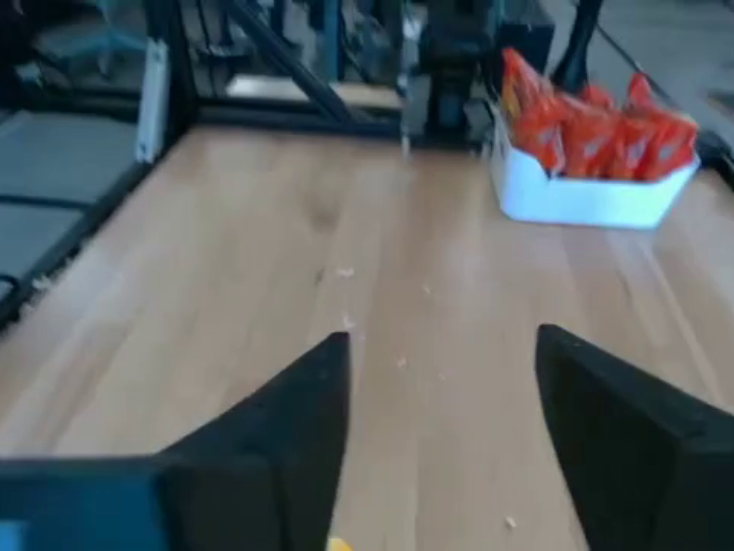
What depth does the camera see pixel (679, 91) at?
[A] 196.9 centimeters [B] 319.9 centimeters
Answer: [B] 319.9 centimeters
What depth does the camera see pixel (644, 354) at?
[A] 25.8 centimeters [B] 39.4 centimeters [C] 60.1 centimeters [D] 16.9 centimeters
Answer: [B] 39.4 centimeters
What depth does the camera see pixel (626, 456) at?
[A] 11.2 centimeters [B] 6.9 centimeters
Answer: [B] 6.9 centimeters
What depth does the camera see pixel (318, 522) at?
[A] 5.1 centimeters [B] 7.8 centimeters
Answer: [B] 7.8 centimeters
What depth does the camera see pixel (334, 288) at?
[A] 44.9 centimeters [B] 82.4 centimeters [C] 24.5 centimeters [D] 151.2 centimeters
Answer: [A] 44.9 centimeters
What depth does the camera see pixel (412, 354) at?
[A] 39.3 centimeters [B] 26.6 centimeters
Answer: [A] 39.3 centimeters
